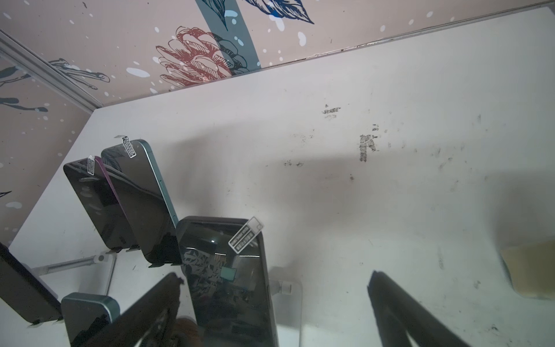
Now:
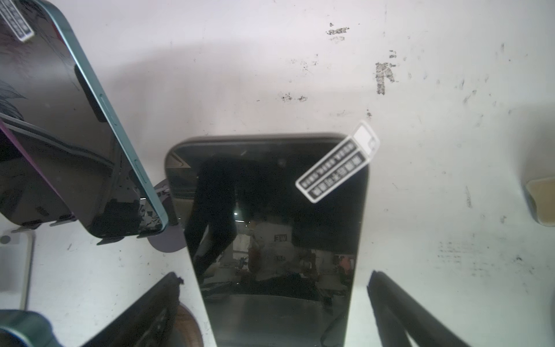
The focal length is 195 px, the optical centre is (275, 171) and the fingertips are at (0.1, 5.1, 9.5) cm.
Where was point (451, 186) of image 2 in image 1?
[425, 246]
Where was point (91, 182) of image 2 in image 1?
[155, 219]
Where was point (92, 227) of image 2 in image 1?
[149, 254]
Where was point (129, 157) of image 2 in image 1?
[170, 212]
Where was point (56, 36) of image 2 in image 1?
[144, 155]
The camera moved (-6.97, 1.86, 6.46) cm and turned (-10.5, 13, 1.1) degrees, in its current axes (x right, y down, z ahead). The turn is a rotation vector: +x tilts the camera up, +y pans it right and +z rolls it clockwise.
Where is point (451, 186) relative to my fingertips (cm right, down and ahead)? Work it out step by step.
Match in image 1: (425, 246)
Lens distortion: small
Without the rotation = (425, 246) rotated by (10.5, -13, -1.1) degrees = (360, 199)
Disparity in x = 360 - 451 = -91 px
Pixels from centre = 360 - 275 = 85 px
Depth = (focal length × move right - pixels from centre × move ahead) / disparity = (195 × (-6.97) - 85 × 6.46) / (-91) = (-1359.15 - 549.1) / (-91) = -1908.25 / (-91) = 21.0 cm
Right of the camera = (x - centre x) × depth / focal length = (451 - 275) × 21.0 / 195 = 19.0 cm
Down from the camera = (y - centre y) × depth / focal length = (186 - 171) × 21.0 / 195 = 1.6 cm
From the fingertips = (right, down, depth) - fingertips = (19.0, 1.6, 21.0) - (0.1, 5.1, 9.5) = (18.9, -3.5, 11.5) cm
If I closed now, would that point be between the fingertips? no
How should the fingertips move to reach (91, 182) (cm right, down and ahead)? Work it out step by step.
Match in image 1: (155, 219)
Lens distortion: small, but non-square pixels can throw off triangulation
Estimated depth ≈ 14.1 cm
Right of the camera = (x - centre x) × depth / focal length = (91 - 275) × 14.1 / 195 = -13.3 cm
Down from the camera = (y - centre y) × depth / focal length = (182 - 171) × 14.1 / 195 = 0.8 cm
From the fingertips = (right, down, depth) - fingertips = (-13.3, 0.8, 14.1) - (0.1, 5.1, 9.5) = (-13.4, -4.3, 4.6) cm
If I closed now, would that point be between the fingertips? no
